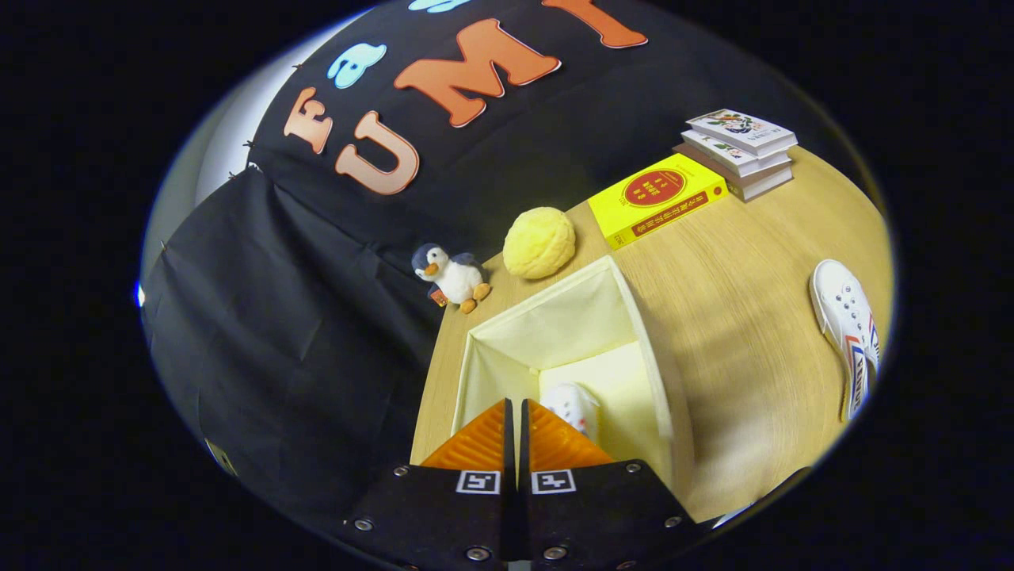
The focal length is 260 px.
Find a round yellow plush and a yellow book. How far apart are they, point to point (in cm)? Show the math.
Round yellow plush: at (540, 235), depth ≈ 47.8 cm
Yellow book: at (670, 189), depth ≈ 39.3 cm
Offset across the image ≈ 26.8 cm
Depth offset = 47.8 − 39.3 = 8.5 cm
Total distance = √(offset across the image² + depth offset²) = √(26.8² + 8.5²) = 28.1 cm
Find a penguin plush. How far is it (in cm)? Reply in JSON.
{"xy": [455, 274], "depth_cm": 63.9}
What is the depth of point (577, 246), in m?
0.553
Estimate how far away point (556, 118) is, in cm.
50.9
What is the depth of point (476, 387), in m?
0.273
